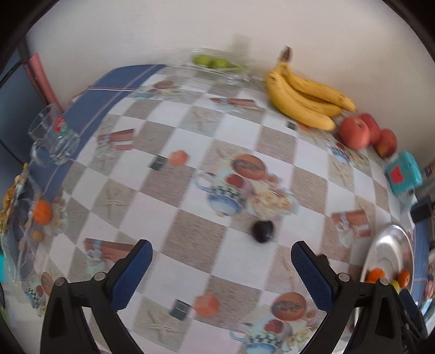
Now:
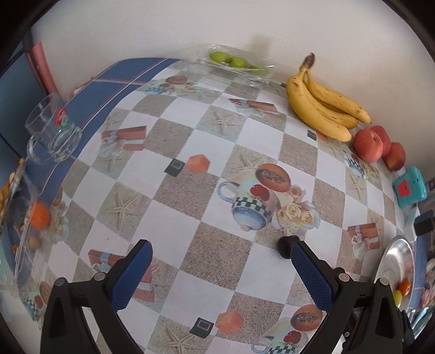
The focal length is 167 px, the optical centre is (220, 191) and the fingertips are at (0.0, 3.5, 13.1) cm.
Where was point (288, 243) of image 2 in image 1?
[263, 228]
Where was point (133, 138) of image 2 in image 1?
[124, 139]
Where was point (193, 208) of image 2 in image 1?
[172, 197]
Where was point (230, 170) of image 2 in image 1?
[206, 162]
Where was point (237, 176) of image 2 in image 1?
[213, 167]
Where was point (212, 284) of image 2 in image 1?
[189, 267]
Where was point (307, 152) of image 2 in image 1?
[285, 142]
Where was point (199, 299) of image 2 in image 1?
[177, 281]
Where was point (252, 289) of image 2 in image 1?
[228, 272]
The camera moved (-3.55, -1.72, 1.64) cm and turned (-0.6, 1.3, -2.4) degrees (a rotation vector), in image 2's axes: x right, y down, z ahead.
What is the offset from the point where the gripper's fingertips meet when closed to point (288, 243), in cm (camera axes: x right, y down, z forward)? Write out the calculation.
In image 1: (263, 228)
Lens distortion: too large to triangulate
Estimated depth ≈ 16.9 cm
Right of the camera ≈ 7.6 cm
Down from the camera ≈ 5.7 cm
From the fingertips = (right, down, depth) - fingertips = (7.6, 5.7, 16.9) - (0.0, 3.5, 13.1) = (7.6, 2.2, 3.8) cm
If I closed now, would that point be between the fingertips? no
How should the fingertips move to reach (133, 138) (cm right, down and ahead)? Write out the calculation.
In image 1: (124, 139)
Lens distortion: too large to triangulate
Estimated depth ≈ 22.9 cm
Right of the camera ≈ -13.7 cm
Down from the camera ≈ -8.5 cm
From the fingertips = (right, down, depth) - fingertips = (-13.7, -8.5, 22.9) - (0.0, 3.5, 13.1) = (-13.7, -12.0, 9.8) cm
If I closed now, would that point be between the fingertips? no
